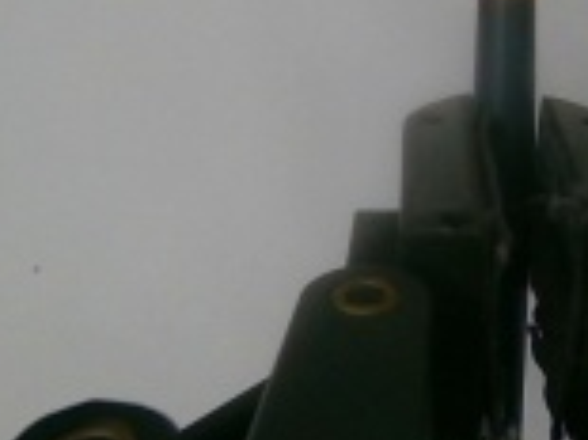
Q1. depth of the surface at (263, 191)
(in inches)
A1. 7.6 in.

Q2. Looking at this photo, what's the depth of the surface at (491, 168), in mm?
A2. 84 mm.

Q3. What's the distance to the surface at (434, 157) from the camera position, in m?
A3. 0.087 m.

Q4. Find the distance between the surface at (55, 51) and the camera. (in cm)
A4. 22.0 cm.

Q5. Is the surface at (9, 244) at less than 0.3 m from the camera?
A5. Yes.

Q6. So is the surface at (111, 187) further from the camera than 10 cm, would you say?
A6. Yes.

